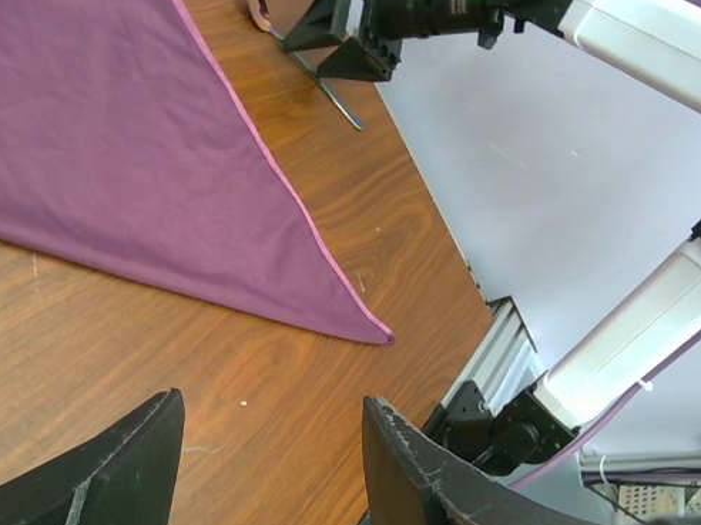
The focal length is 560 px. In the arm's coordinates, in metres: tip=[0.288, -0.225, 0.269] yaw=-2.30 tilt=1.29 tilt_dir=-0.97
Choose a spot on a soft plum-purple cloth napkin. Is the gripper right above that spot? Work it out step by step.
Soft plum-purple cloth napkin: pixel (50, 108)
Spot straight below the gripper: (9, 469)
Error right in the picture: about -0.018 m (measured in the arm's xy plane; from this camera angle, the point appears right of the landing spot)
Error up in the picture: about 0.256 m
Picture right, in the arm's axes = (cos(yaw), sin(yaw)) = (cos(-2.30), sin(-2.30)) = (-0.666, -0.746)
Picture up, in the arm's axes = (-sin(yaw), cos(yaw)) = (0.746, -0.666)
Move = error right * picture right + error up * picture up = -0.018 * (-0.666, -0.746) + 0.256 * (0.746, -0.666) = (0.203, -0.157) m
Goal = tip + move = (0.288, -0.225) + (0.203, -0.157) = (0.491, -0.382) m
Distance to move = sqrt(0.203^2 + (-0.157)^2) = 0.257 m
Lined up (within 0.02 m)? 0.257 >= 0.02, so no
